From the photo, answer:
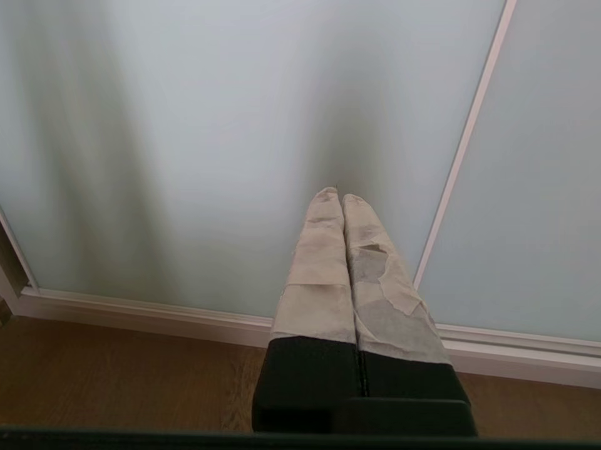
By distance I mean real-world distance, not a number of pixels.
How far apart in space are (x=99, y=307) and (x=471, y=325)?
84.0 cm

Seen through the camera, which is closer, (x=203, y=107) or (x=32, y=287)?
(x=203, y=107)

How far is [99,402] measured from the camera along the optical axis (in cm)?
81.3

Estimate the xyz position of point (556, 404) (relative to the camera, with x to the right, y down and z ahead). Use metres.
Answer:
(0.575, 0.404, 0.891)

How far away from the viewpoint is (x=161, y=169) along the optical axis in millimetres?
696

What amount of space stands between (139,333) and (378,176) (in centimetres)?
68.3

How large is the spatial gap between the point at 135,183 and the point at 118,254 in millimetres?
201

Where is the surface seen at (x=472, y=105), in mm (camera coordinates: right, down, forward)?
(244, -169, 570)

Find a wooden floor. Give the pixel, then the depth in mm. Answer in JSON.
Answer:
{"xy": [86, 374], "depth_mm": 861}

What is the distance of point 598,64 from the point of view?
522mm

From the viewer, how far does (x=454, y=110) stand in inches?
22.72

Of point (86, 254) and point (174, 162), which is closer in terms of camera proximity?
point (174, 162)

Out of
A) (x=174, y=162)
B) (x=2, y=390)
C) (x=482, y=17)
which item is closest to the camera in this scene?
(x=482, y=17)

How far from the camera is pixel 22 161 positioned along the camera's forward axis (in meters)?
0.717

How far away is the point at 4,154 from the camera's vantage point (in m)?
0.710

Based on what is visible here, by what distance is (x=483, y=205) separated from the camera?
0.672 metres

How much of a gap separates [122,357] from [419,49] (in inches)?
33.58

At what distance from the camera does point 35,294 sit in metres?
0.945
